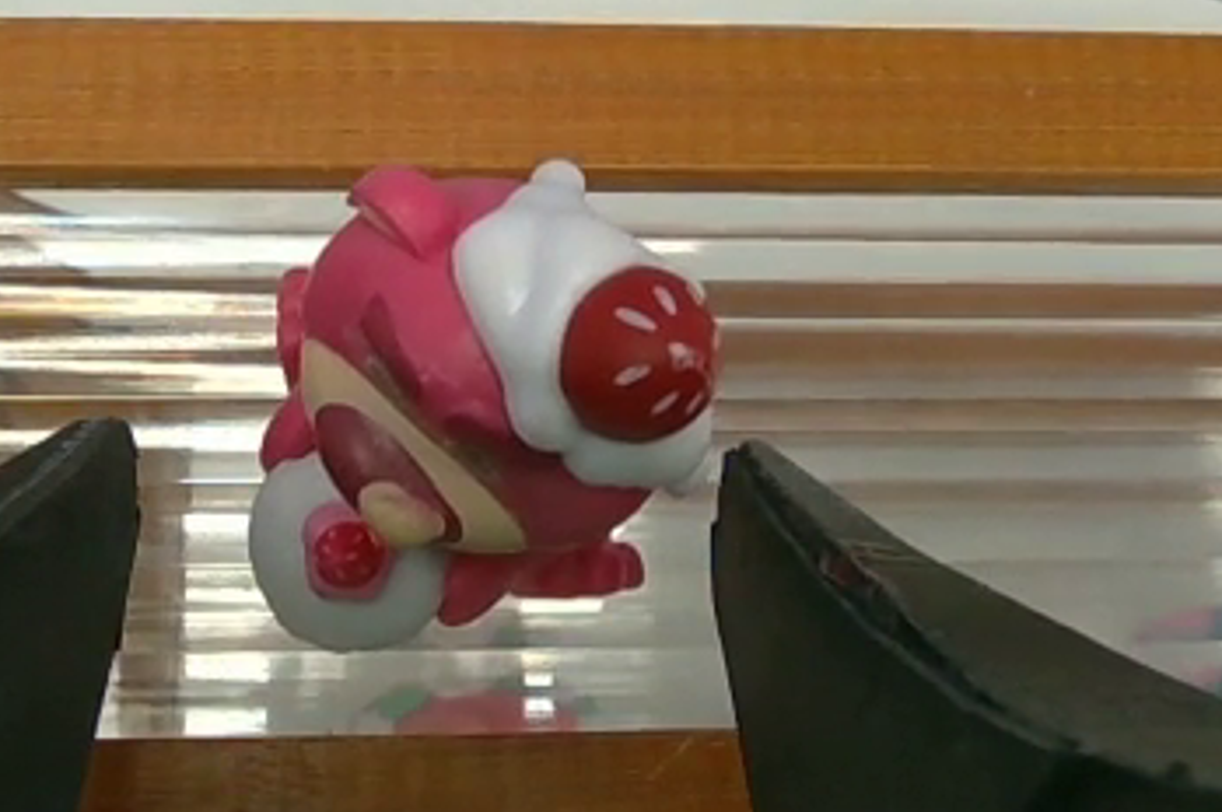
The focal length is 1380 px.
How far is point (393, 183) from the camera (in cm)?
11.7
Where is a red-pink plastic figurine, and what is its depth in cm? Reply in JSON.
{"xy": [498, 362], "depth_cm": 10.9}
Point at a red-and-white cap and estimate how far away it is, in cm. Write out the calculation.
Location: (600, 341)
Opposite edges: (472, 229), (705, 455)
Apparent size = √((705 - 472)² + (455 - 229)²) = 325 px
Physical size ≈ 2.6 cm
Distance = focal length × physical size / apparent size = 1380 × 2.6 / 325 = 11.0 cm
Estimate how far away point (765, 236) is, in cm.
17.9
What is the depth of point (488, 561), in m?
0.129
